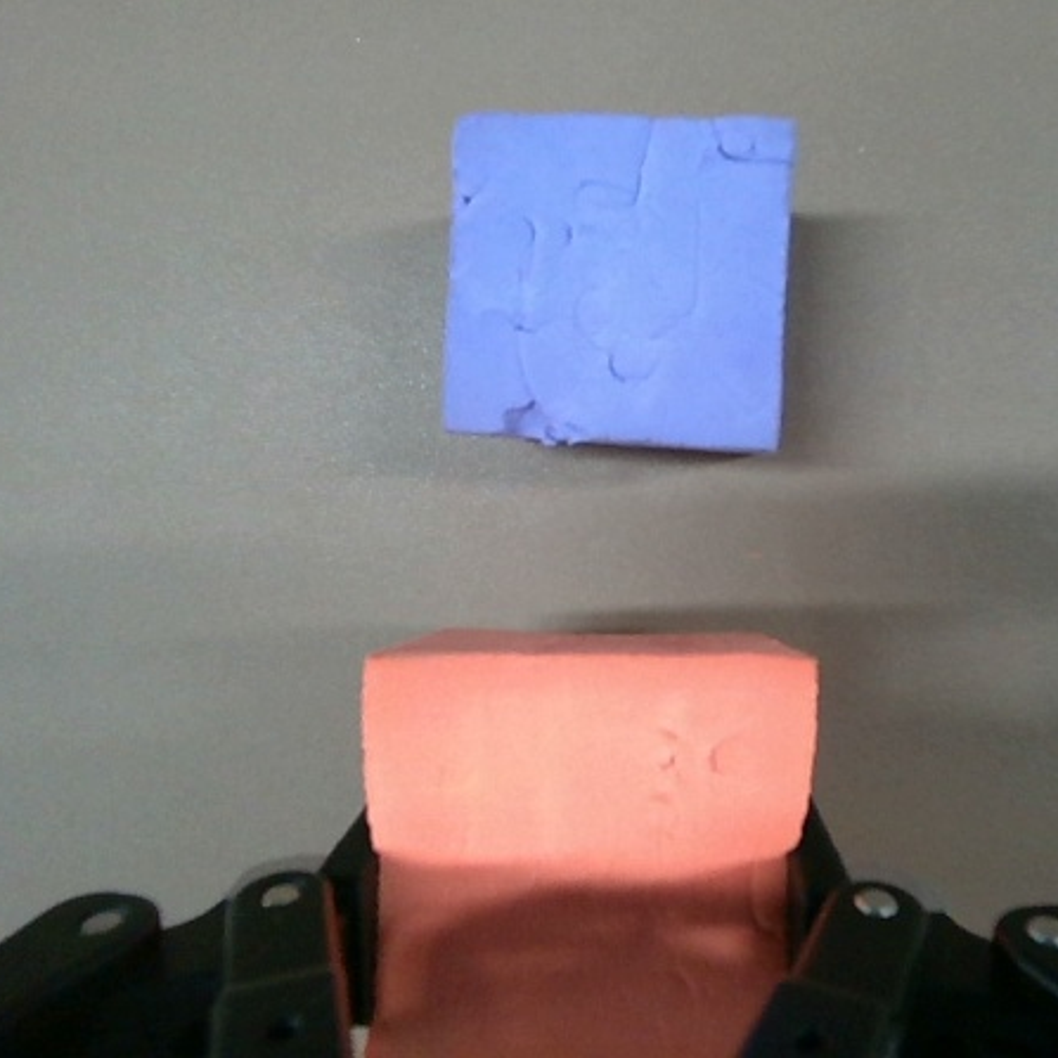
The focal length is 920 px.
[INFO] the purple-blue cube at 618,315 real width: 61 mm
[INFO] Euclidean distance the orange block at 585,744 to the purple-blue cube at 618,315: 77 mm
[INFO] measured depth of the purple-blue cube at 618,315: 165 mm
